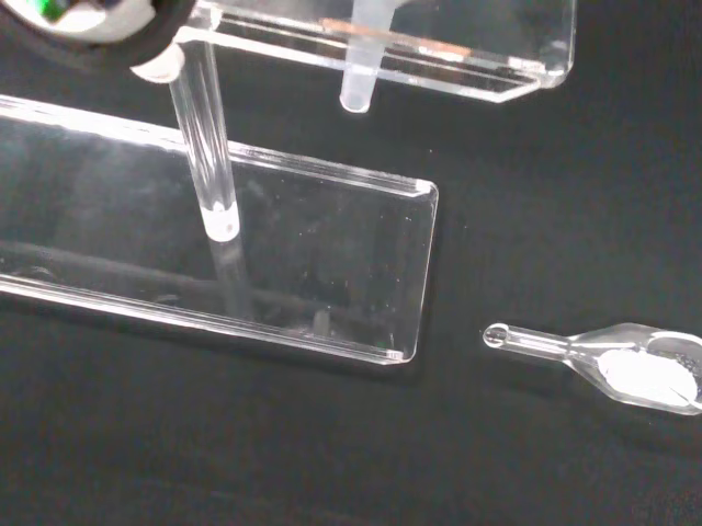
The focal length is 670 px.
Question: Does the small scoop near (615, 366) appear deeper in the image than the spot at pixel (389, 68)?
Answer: yes

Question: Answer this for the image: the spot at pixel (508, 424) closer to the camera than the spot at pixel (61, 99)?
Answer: yes

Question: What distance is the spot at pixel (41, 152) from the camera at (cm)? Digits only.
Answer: 32.7

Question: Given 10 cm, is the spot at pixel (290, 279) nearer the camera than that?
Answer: no

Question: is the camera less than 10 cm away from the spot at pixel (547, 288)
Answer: no

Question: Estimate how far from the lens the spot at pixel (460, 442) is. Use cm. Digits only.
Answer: 29.1

